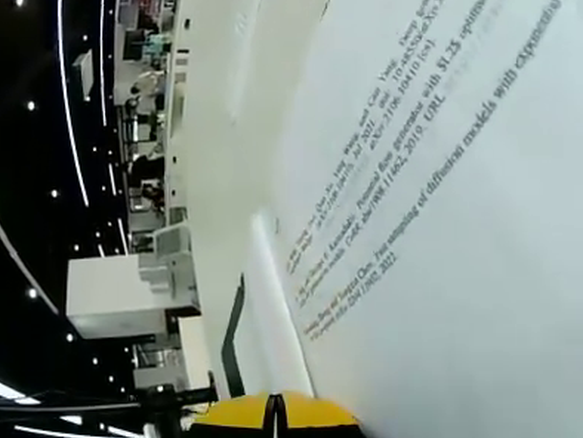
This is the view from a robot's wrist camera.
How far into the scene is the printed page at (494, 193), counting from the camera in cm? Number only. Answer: 4.0
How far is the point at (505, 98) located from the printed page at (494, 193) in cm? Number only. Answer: 1.5
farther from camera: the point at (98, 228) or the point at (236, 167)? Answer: point at (98, 228)
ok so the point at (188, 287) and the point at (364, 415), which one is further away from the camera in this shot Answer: point at (188, 287)
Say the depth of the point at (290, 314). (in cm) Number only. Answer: 12.2
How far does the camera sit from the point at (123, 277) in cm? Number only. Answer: 391.3
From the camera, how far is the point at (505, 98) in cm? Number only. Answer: 3.7
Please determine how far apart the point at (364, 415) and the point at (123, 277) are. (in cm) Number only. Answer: 458.1
